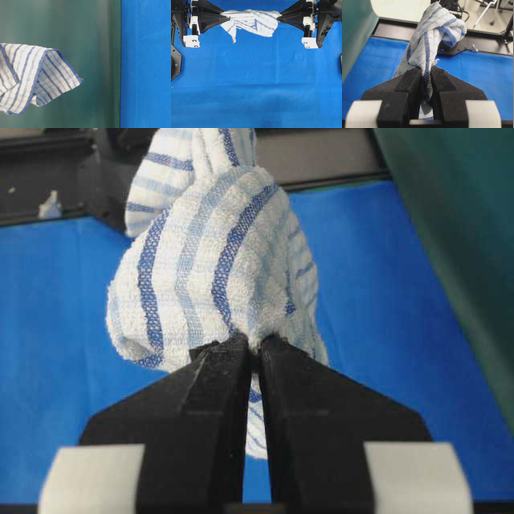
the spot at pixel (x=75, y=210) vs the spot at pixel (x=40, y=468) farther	spot at pixel (x=75, y=210)
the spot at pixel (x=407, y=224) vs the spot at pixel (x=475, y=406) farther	spot at pixel (x=407, y=224)
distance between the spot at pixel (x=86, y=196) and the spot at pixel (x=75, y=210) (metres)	0.015
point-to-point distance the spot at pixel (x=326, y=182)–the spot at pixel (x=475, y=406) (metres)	0.222
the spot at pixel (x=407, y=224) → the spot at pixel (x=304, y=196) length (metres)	0.090
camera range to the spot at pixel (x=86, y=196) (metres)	0.417
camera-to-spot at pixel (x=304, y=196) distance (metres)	0.446
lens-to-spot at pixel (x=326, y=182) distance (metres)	0.455
